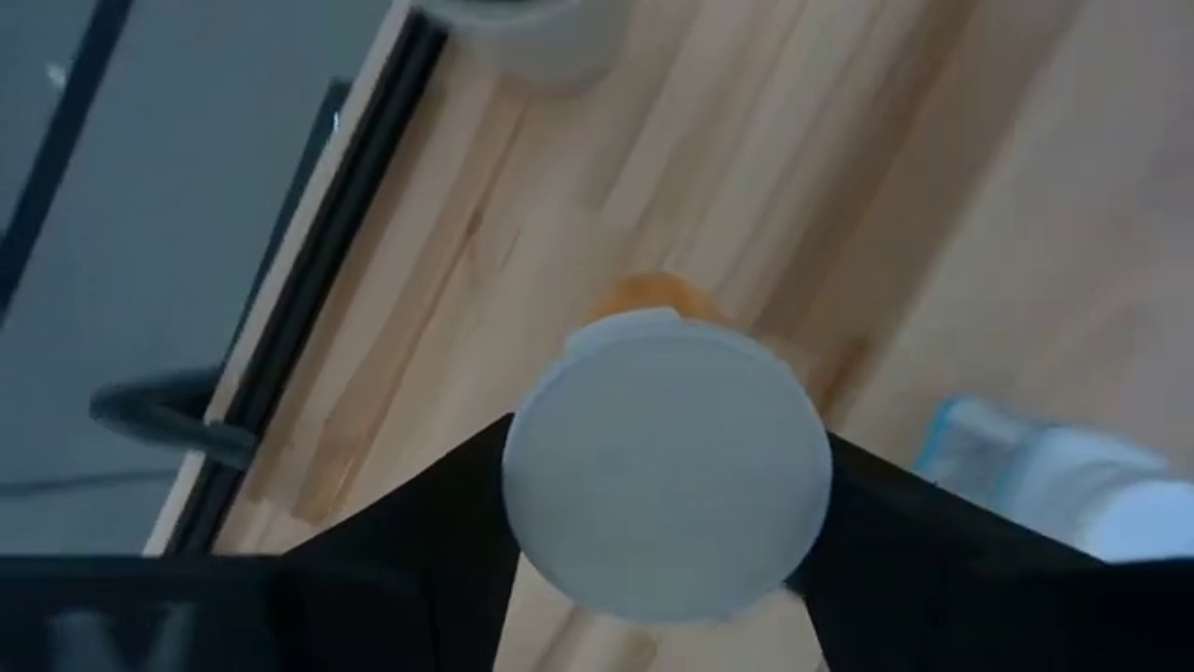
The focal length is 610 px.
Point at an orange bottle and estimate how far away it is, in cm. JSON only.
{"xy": [668, 465], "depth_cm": 8.3}
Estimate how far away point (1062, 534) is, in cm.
14.8
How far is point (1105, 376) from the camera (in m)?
0.215
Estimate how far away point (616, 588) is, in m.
0.086
